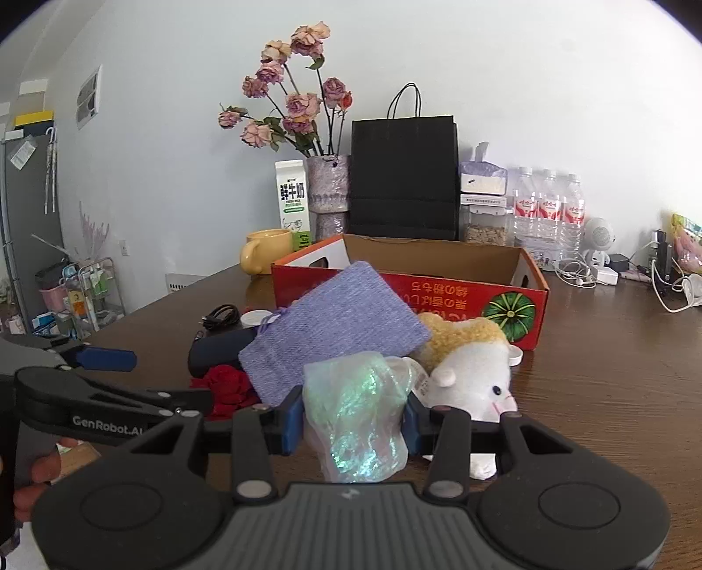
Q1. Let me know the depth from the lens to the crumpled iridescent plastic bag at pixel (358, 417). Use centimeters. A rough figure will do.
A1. ~12 centimeters.

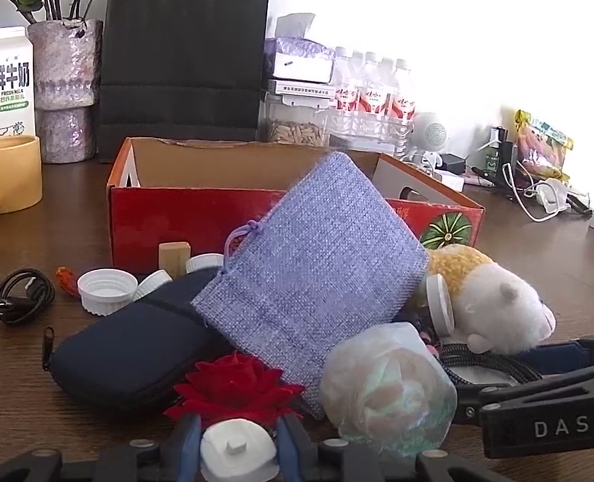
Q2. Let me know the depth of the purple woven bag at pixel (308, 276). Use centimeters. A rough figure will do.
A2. ~24 centimeters.

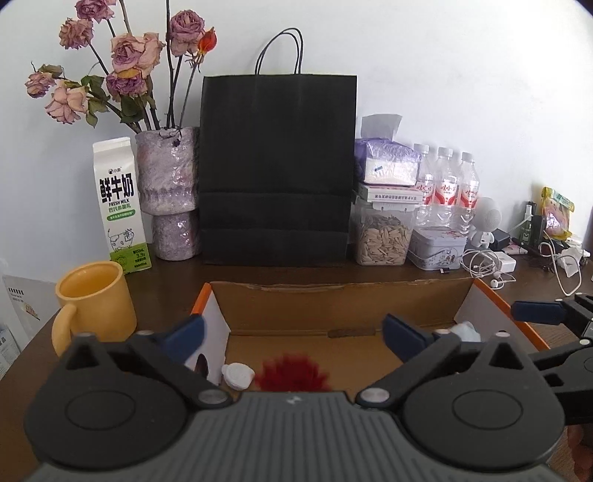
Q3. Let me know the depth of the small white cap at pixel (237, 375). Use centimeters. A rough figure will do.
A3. ~24 centimeters.

